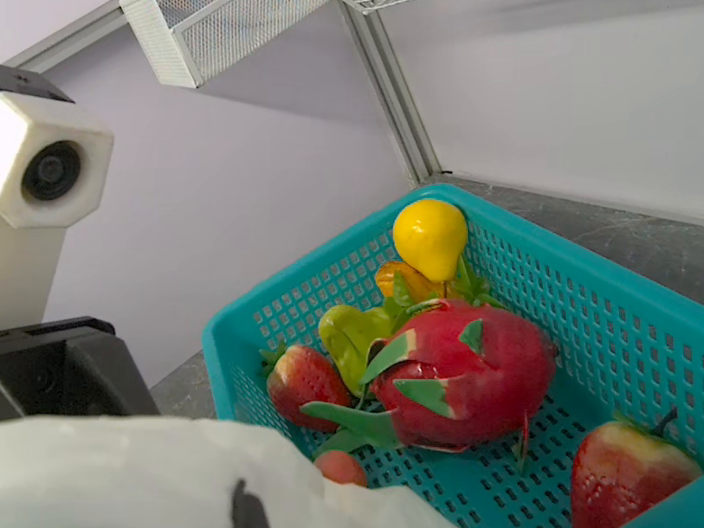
Measured from the camera, is the strawberry at (x=627, y=487) farther than the yellow pear at (x=429, y=235)? (yes/no)
=> No.
How far does the camera sit from the dragon fruit at (x=463, y=378) (millimeters)? No need to be exact. Tell me briefly.
=> The scene depth at the dragon fruit at (x=463, y=378) is 411mm.
Can you tell me which is farther away, pixel (x=502, y=86) or pixel (x=442, y=163)? Answer in a sentence.
=> Between pixel (x=502, y=86) and pixel (x=442, y=163), the more distant from the lens is pixel (x=442, y=163).
What's the distance to pixel (x=363, y=353) from the camera position (millimeters)? No need to be exact. Tell me briefly.
=> Pixel (x=363, y=353) lies at roughly 508mm from the camera.
